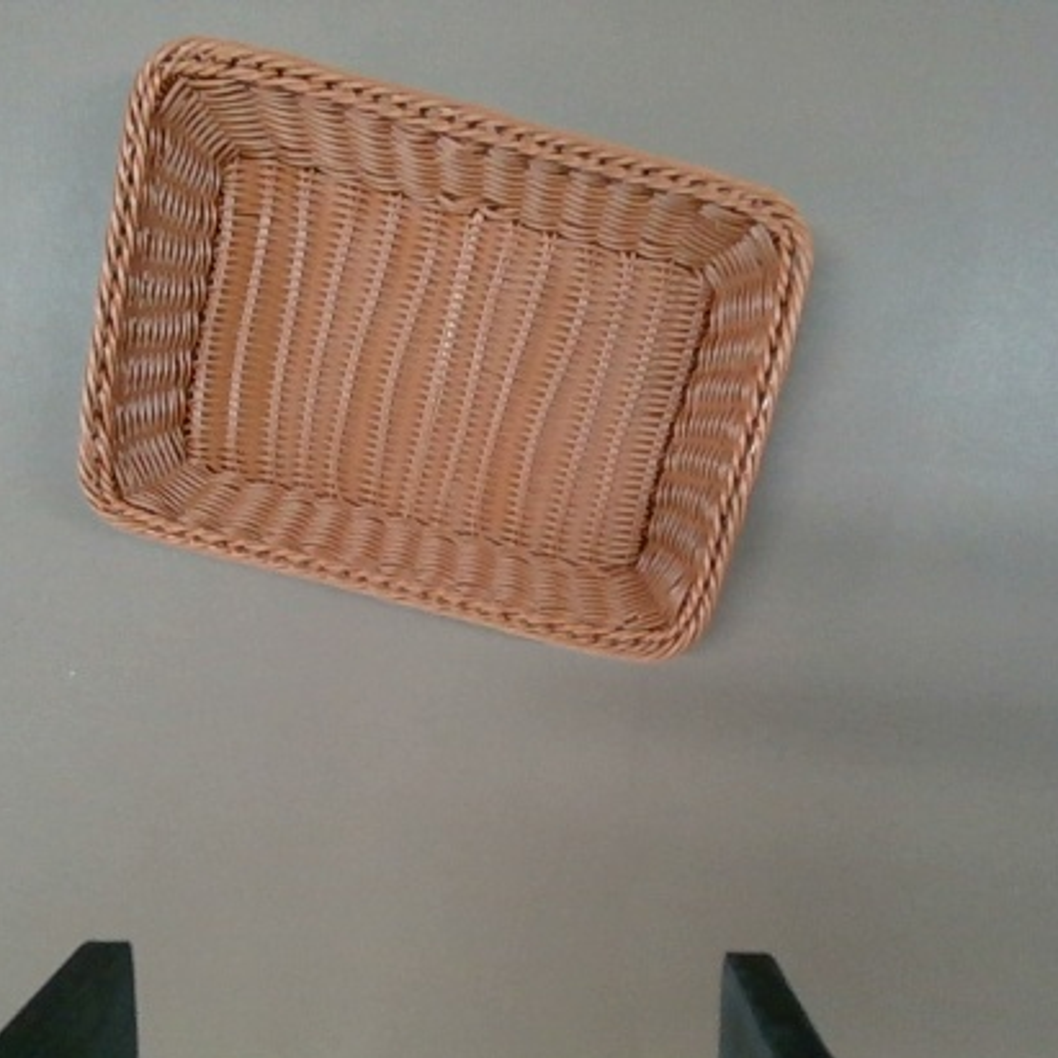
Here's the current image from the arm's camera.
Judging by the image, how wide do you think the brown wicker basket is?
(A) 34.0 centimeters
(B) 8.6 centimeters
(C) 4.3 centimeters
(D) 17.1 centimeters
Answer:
A
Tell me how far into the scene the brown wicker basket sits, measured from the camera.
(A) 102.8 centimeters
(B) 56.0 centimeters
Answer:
B
